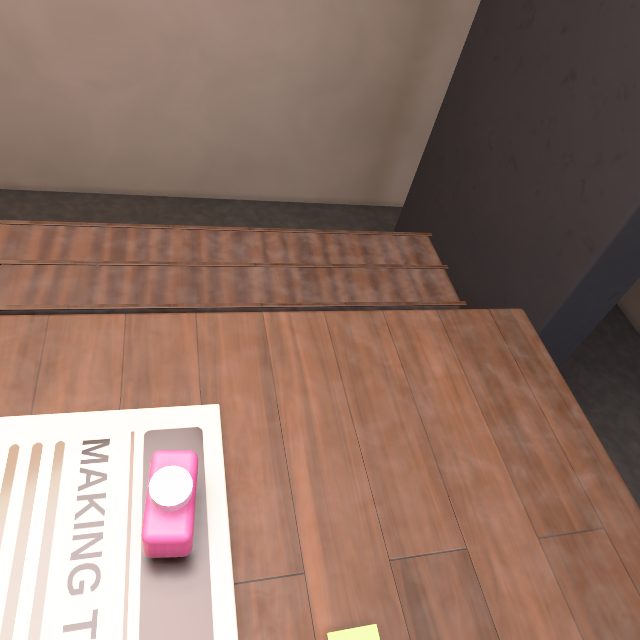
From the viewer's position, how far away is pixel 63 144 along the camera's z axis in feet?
6.925

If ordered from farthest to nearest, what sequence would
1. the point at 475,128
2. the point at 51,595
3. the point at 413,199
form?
the point at 413,199 > the point at 475,128 > the point at 51,595

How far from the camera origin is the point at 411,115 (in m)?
2.311

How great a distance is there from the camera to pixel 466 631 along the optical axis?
734 millimetres

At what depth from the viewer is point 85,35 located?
183.1 centimetres

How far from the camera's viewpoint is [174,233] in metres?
1.162

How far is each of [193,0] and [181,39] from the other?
0.458 feet

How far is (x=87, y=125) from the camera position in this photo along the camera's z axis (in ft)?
6.795

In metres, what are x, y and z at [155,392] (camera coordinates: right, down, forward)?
(-0.279, 0.123, 0.889)

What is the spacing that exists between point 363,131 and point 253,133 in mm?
487

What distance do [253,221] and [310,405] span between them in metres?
1.599

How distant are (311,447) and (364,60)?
1746 mm

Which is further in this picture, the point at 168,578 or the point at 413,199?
the point at 413,199

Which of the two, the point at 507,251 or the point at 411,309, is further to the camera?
the point at 507,251

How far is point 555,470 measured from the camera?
94.2 centimetres

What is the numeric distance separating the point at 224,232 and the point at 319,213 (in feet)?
4.529

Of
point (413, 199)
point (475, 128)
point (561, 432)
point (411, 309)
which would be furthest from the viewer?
point (413, 199)

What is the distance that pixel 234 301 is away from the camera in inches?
41.81

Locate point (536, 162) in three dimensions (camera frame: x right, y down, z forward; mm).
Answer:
(549, -399, 1328)

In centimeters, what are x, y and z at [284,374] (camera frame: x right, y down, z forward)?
(-6.5, 10.1, 96.6)

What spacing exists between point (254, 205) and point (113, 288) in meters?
1.523

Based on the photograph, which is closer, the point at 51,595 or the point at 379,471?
the point at 51,595

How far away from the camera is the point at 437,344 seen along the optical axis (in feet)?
3.584
